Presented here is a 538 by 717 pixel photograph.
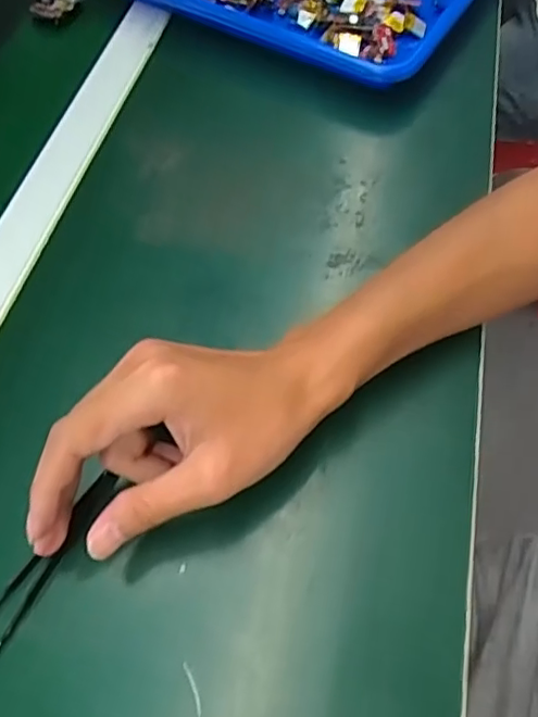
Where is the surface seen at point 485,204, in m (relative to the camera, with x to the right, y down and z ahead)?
(0.136, -0.097, 0.377)

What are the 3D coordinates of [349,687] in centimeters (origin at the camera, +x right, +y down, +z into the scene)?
(3.9, 15.3, 30.1)

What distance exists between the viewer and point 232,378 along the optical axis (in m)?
0.29

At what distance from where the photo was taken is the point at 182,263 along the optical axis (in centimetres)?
43.1

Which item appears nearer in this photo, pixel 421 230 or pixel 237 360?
pixel 237 360

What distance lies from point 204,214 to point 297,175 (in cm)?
7.8

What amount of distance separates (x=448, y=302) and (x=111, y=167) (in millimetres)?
263

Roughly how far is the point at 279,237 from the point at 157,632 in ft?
0.84

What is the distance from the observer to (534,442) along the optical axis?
48.12 inches

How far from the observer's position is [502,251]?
0.36 meters

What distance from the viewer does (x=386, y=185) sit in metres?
0.45

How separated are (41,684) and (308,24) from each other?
0.51m

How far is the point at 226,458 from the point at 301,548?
7.3cm

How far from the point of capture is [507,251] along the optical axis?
357mm

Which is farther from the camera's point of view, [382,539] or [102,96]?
[102,96]

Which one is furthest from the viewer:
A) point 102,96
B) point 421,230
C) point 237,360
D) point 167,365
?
point 102,96

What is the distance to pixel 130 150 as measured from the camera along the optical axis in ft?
1.54

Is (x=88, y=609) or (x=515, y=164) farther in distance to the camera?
(x=515, y=164)

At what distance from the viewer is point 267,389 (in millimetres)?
300

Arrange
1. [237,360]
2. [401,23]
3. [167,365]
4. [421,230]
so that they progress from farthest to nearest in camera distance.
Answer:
1. [401,23]
2. [421,230]
3. [237,360]
4. [167,365]

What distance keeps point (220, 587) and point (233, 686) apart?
4.3cm

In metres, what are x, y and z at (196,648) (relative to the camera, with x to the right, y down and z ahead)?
(-0.033, 0.136, 0.306)

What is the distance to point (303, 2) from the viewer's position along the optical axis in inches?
20.99
